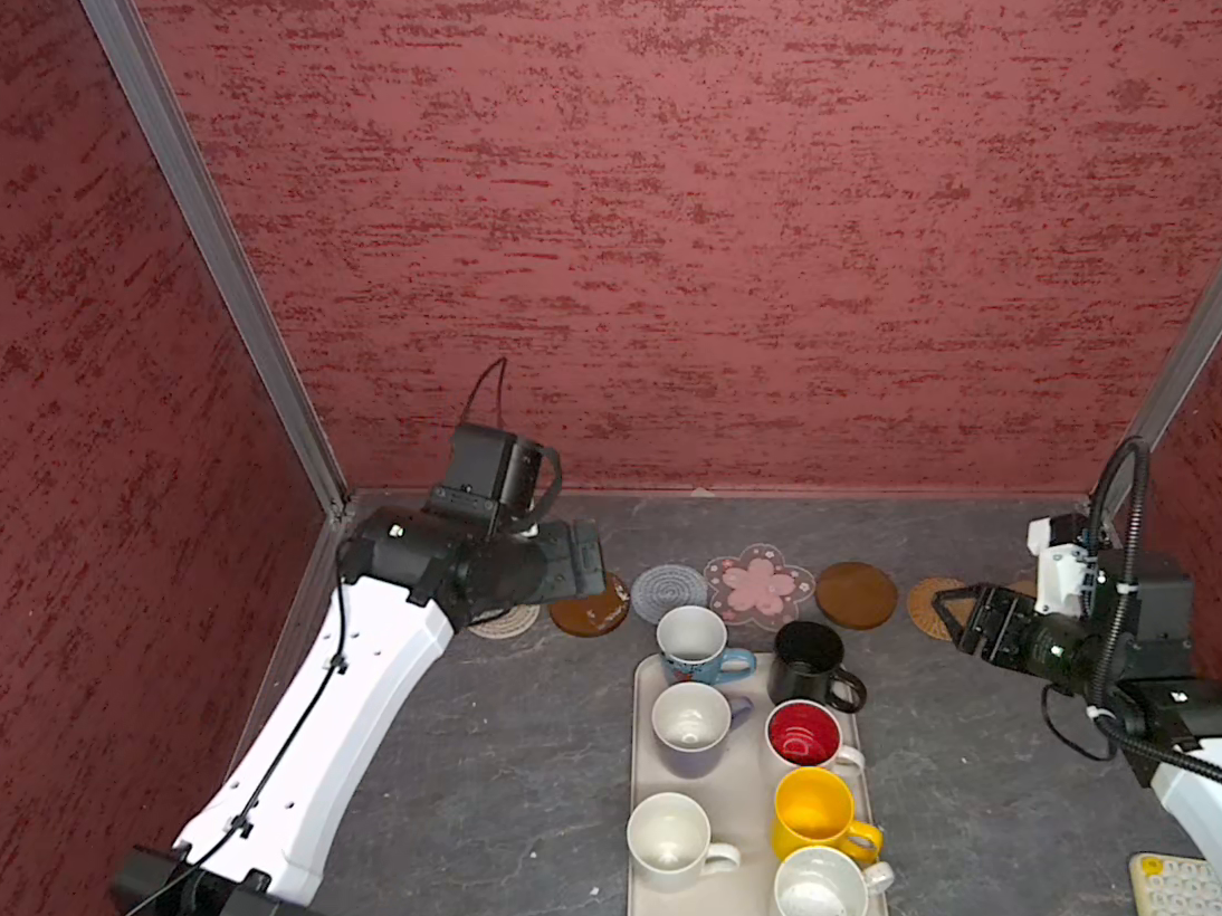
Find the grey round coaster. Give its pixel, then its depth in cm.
(658, 589), 111.6 cm
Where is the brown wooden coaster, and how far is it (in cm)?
(857, 595), 111.5 cm
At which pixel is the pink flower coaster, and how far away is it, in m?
(757, 588), 1.127 m
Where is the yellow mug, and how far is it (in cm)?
(812, 808), 89.7 cm
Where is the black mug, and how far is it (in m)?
(807, 665), 0.997 m
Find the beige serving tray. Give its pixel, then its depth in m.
(755, 859), 0.882 m
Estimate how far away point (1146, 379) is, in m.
1.11
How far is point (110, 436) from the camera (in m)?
0.80
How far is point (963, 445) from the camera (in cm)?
119.0
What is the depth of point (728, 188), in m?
0.89
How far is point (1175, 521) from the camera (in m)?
1.11
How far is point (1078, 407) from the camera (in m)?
1.14
